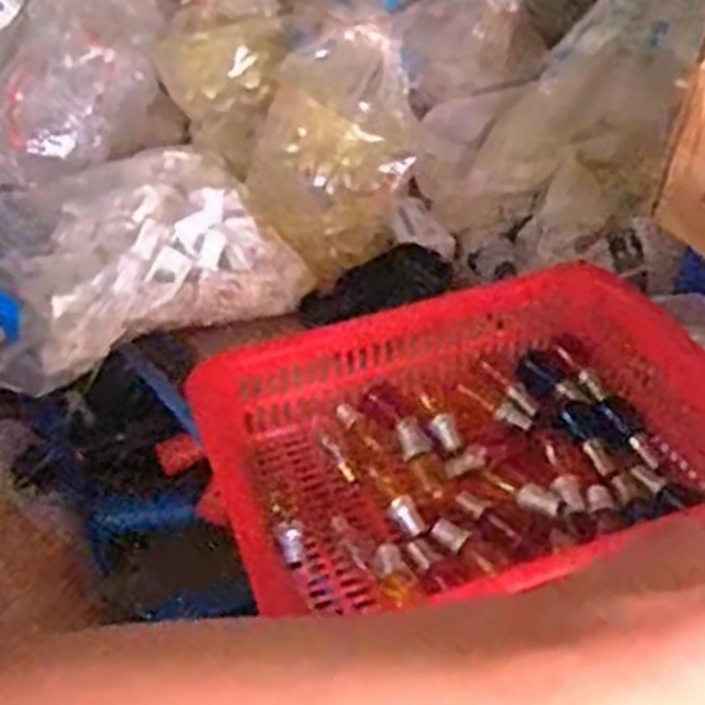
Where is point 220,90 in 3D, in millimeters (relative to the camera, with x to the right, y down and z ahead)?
(-100, -198, 722)

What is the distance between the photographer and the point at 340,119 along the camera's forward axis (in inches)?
25.55

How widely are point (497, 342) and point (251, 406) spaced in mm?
164

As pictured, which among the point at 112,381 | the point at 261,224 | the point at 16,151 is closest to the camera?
the point at 261,224

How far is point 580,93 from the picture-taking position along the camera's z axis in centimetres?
64.7

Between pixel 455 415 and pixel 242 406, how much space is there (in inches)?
5.11

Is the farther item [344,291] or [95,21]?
[95,21]

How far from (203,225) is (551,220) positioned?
0.772ft

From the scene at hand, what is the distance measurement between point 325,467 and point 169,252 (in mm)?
191

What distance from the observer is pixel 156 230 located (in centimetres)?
66.2

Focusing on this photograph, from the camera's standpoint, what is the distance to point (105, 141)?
30.87 inches

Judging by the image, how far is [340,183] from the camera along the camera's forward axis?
0.676 m

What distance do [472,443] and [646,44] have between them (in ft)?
0.925

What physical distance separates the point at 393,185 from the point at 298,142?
7.4 centimetres

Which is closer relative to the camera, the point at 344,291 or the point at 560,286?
the point at 560,286

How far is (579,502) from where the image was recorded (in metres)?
0.545

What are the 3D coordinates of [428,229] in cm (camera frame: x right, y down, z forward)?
(5.8, -9.3, 72.7)

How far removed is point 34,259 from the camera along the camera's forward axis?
711mm

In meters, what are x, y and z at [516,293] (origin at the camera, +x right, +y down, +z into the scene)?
(0.105, -0.038, 0.618)

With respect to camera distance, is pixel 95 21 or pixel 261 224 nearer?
pixel 261 224

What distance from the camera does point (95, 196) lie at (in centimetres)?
70.8

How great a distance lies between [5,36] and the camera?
2.792 ft

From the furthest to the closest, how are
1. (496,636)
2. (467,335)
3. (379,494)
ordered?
(467,335), (379,494), (496,636)
